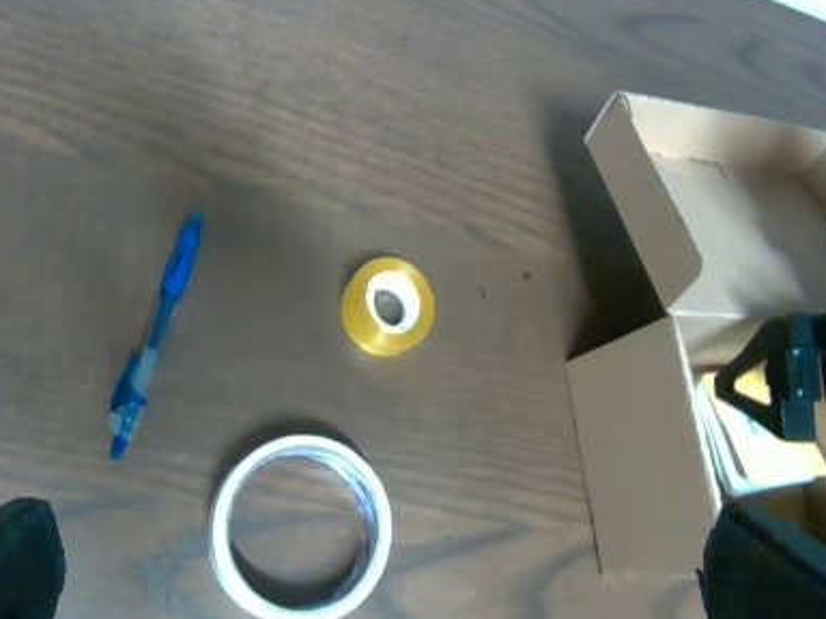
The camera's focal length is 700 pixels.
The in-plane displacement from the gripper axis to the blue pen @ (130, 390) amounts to 4.9 inches to the left and 5.1 inches down.
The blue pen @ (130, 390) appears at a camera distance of 13.9 inches.
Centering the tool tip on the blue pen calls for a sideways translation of 4.9 inches to the left.
